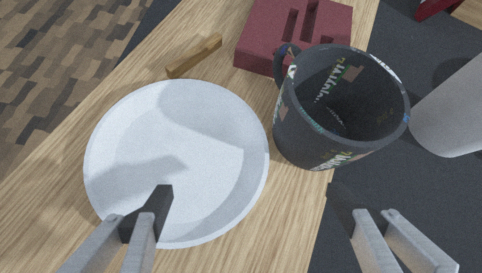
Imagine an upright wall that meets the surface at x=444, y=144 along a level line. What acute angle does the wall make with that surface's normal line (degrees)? 86°
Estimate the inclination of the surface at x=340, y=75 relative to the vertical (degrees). 3°
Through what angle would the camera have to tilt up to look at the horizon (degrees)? 63°
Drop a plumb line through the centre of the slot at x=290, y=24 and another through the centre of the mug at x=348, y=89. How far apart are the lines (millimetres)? 133 millimetres
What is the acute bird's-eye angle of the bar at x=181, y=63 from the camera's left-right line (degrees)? 49°
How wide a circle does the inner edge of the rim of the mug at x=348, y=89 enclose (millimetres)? 85 millimetres
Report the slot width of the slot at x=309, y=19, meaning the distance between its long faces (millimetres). 14 millimetres
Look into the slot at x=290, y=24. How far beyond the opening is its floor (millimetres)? 12 millimetres
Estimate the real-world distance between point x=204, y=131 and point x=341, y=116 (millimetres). 143 millimetres
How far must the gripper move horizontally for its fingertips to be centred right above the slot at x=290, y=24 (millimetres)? 214 millimetres
